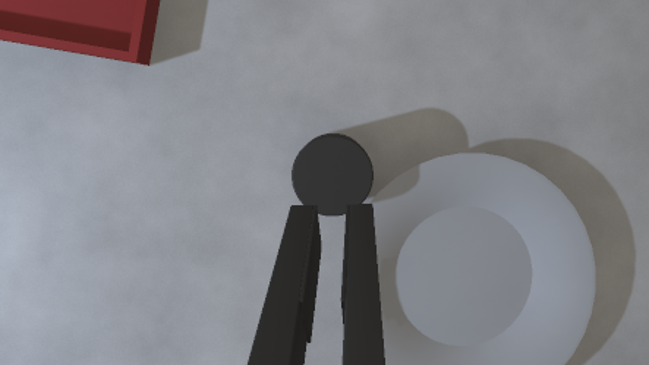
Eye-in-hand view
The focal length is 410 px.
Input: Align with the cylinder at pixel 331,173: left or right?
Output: left
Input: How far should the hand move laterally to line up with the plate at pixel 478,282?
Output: 7.7 cm to the right
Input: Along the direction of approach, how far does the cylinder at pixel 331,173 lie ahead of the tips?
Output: 9.8 cm
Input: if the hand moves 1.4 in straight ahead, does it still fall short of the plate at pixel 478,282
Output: yes
